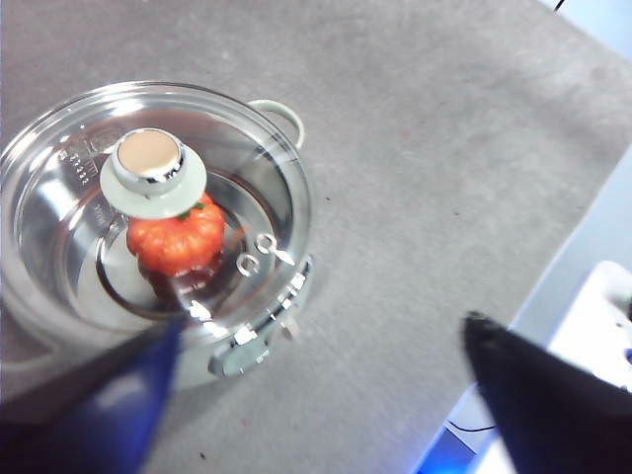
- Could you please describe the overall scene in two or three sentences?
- A pot covered with a clear glass lid sits on a grey surface, with a red, ridged item that looks like a tomato or small pumpkin visible through the lid. Dark, blurry shapes, likely the gripper's fingers, appear at the bottom left and lower right. Part of a white object can be seen at the right edge.
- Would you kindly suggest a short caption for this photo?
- Red vegetable-like item under a glass lid
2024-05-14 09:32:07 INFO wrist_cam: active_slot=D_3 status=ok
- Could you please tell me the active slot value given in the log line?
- D_3
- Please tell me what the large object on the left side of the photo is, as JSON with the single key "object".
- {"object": "pot with a clear glass lid"}
- How far do I shift left or right to line up with the lid at (159, 211)?
- left 114 millimetres
